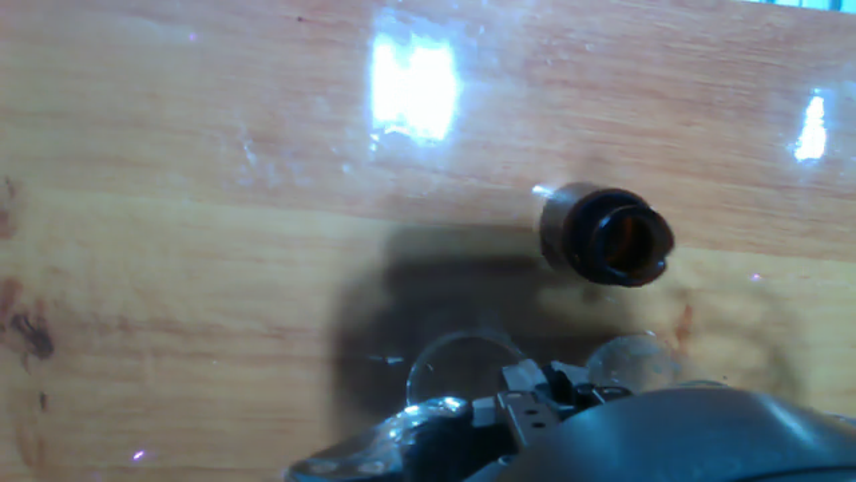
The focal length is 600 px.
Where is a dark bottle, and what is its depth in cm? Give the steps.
Position in the image: (607, 238)
Edges: (599, 283), (613, 189)
Apparent size = sqrt((613 - 599)^2 + (283 - 189)^2) = 95 px
Physical size: about 5.3 cm
Distance from the camera = focal length * physical size / apparent size = 600 * 5.3 / 95 = 33.5 cm
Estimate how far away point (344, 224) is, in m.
0.409
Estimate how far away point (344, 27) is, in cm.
39.1
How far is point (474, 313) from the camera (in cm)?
42.1
